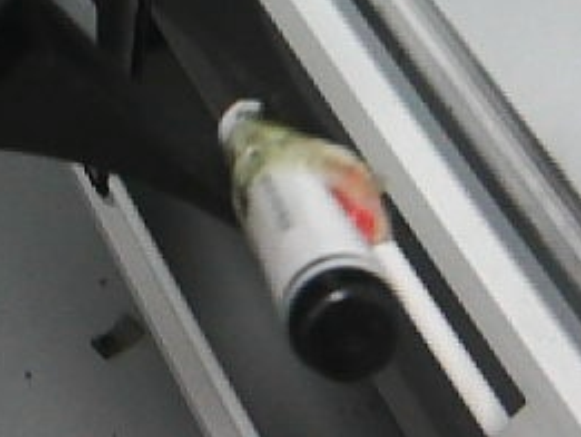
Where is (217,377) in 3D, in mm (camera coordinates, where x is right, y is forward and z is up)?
(-44, 645, -95)

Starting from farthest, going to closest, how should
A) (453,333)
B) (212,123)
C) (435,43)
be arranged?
(453,333) > (435,43) > (212,123)

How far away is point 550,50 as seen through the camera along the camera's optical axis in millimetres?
271

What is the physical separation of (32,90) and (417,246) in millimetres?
222

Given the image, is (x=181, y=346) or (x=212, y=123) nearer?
(x=212, y=123)

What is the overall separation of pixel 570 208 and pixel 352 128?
10.3cm

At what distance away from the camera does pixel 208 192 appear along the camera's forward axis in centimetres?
20.2

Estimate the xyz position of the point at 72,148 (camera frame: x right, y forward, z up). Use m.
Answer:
(-0.037, 0.185, 0.012)

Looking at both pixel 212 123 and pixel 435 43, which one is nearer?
pixel 212 123

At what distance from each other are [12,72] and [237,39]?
0.041 meters

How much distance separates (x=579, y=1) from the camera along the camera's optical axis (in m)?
0.256

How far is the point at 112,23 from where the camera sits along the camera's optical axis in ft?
0.675

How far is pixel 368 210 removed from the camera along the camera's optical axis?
0.174 metres

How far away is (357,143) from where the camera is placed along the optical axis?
37.0 cm

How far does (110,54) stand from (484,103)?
0.141m

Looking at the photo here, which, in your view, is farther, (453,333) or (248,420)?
(248,420)

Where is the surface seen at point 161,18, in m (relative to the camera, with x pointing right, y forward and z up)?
(-0.022, 0.184, 0.034)

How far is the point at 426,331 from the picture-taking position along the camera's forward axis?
15.14 inches

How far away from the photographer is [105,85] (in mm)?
182

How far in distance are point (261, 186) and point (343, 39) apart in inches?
7.96

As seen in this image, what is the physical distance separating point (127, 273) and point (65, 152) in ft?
1.748

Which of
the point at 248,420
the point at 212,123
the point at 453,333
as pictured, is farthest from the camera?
the point at 248,420

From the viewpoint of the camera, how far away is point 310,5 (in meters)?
0.374
